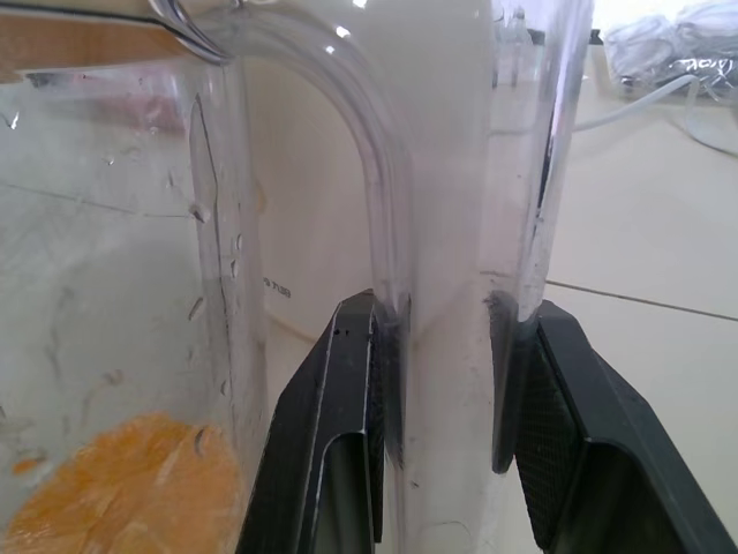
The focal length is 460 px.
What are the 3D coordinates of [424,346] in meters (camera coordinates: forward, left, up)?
(0.083, -0.011, -0.013)

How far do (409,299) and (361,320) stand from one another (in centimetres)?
1.0

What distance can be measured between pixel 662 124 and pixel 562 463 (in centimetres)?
41.1

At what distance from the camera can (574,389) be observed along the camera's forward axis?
2.56 inches

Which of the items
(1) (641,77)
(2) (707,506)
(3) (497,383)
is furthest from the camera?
(1) (641,77)

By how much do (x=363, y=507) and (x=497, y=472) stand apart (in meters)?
0.035

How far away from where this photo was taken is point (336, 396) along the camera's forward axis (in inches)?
2.54

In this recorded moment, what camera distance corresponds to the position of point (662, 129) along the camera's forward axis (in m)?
0.365

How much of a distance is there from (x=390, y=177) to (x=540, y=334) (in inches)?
1.47

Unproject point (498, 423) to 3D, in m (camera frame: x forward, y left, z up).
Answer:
(0.080, -0.024, -0.026)

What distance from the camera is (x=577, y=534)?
0.210 ft

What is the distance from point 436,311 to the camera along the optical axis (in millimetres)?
82

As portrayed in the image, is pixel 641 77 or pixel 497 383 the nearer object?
pixel 497 383

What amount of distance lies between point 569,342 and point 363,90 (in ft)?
0.180

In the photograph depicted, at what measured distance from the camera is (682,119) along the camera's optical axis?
1.235ft

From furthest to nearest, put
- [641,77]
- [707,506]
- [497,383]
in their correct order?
[641,77], [497,383], [707,506]

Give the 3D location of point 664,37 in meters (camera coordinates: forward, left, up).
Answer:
(0.435, -0.295, 0.234)

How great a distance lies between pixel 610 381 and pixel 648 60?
1.573 ft

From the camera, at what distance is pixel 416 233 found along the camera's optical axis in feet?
0.273

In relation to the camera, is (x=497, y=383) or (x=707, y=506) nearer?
(x=707, y=506)

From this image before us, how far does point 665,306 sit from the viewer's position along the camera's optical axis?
8.51 inches

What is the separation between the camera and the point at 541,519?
6.9 cm
